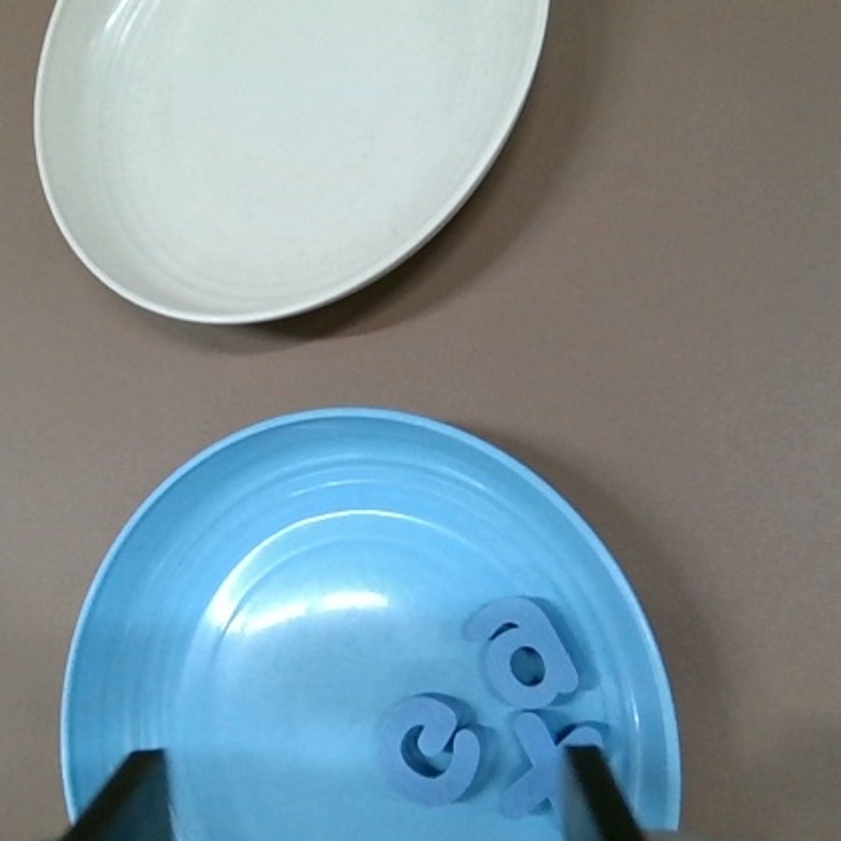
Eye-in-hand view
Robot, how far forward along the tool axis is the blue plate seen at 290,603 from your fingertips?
11.0 centimeters
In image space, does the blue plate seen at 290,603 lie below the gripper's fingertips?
no
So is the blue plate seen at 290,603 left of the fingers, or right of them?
left
